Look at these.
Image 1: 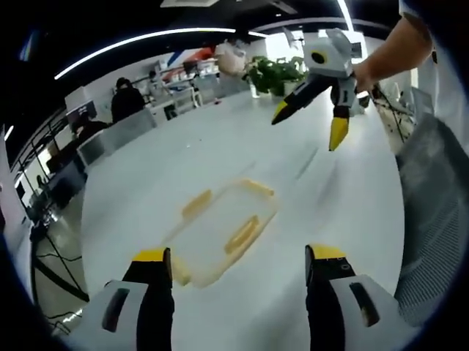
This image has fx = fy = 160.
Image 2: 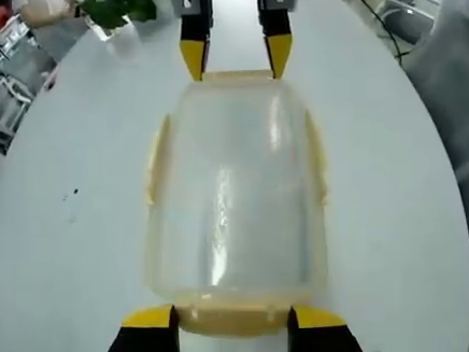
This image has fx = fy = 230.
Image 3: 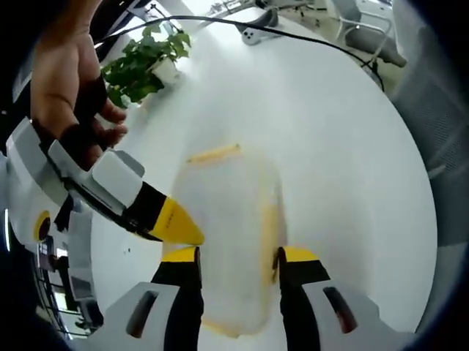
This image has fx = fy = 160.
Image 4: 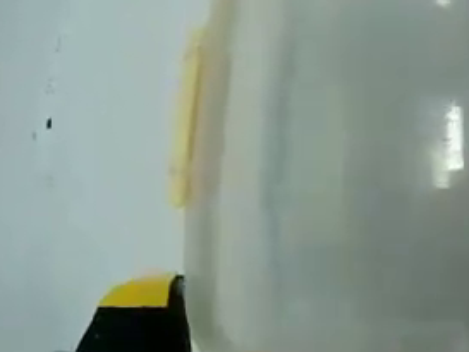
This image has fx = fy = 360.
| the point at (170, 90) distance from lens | 227 mm |
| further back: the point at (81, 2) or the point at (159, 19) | The point at (81, 2) |
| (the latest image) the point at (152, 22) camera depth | 250 mm |
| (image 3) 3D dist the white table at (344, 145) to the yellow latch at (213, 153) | 199 mm |
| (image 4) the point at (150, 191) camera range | 228 mm |
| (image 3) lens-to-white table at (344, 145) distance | 163 mm |
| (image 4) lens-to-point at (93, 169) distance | 265 mm |
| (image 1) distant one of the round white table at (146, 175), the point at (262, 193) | The round white table at (146, 175) |
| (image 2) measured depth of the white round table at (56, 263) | 269 mm |
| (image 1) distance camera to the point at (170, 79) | 3725 mm |
